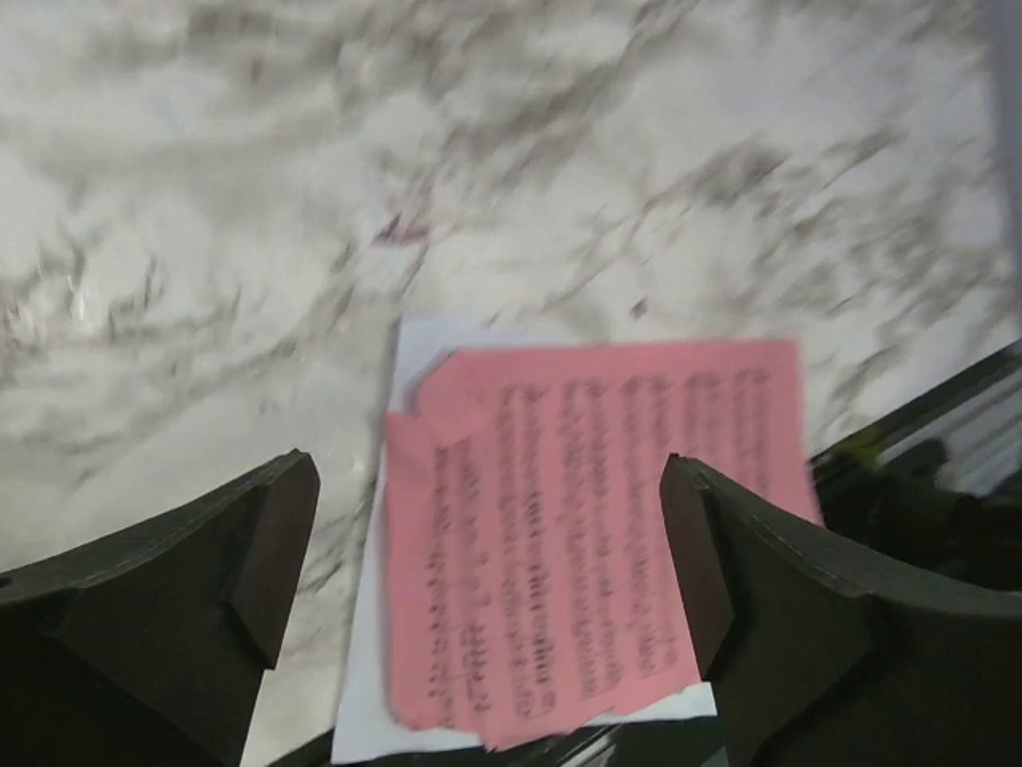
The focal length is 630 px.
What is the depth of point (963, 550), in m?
0.396
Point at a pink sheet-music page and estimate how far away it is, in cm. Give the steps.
Pixel: (537, 614)
Edges: (595, 347), (608, 711)
Size in pixels = sqrt((608 - 595)^2 + (711 - 347)^2) = 364 px
Actual size: about 20.8 cm
Distance from the camera = focal length * actual size / size in pixels = 630 * 20.8 / 364 = 36.0 cm
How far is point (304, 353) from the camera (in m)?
0.275
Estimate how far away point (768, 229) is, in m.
0.421
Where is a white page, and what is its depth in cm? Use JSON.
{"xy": [368, 734], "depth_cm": 29.1}
